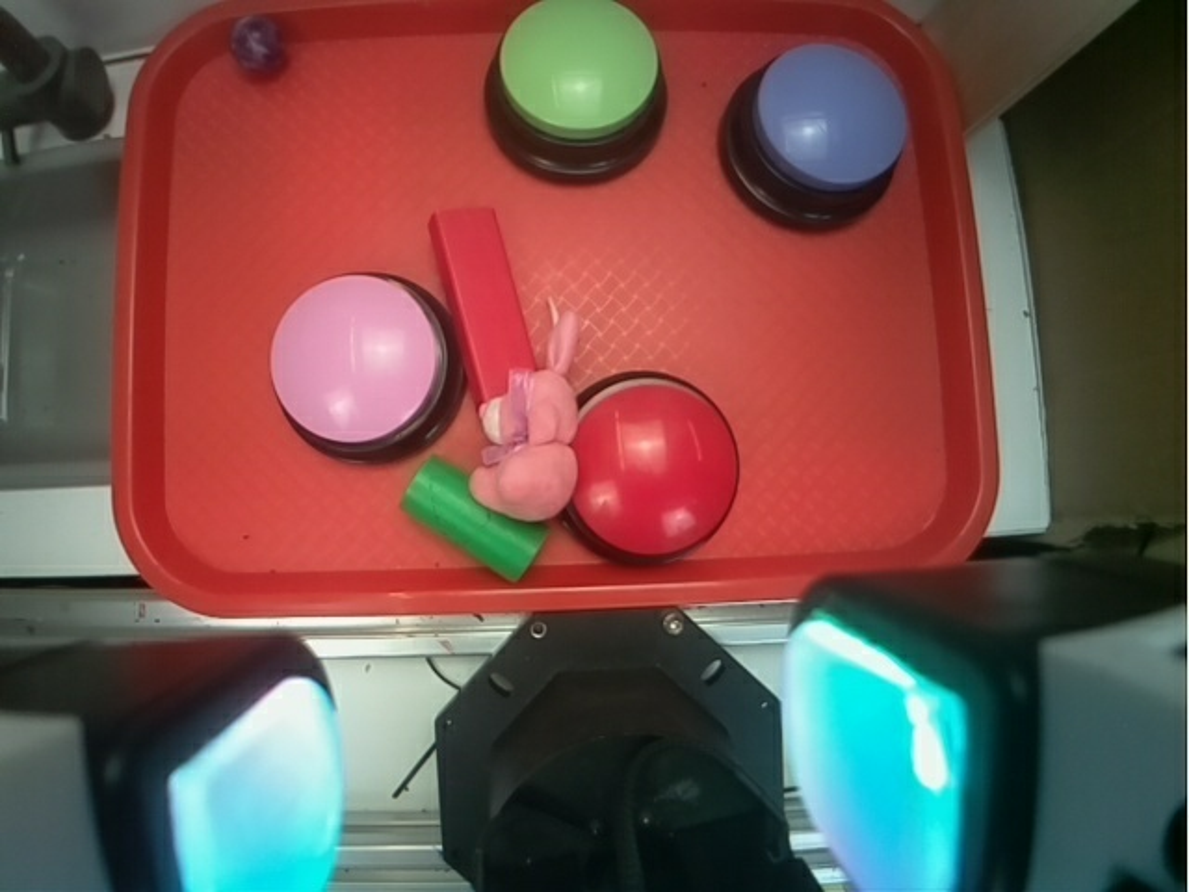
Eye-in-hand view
Question: Within the frame, could more equal-width items be lined up side by side to the right of the pink button at (357,359) than to its left? Format: JSON
Answer: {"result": "yes"}

Question: After a top-bottom mirror of this image, would the pink button at (357,359) sit in the right or left half? Format: JSON
Answer: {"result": "left"}

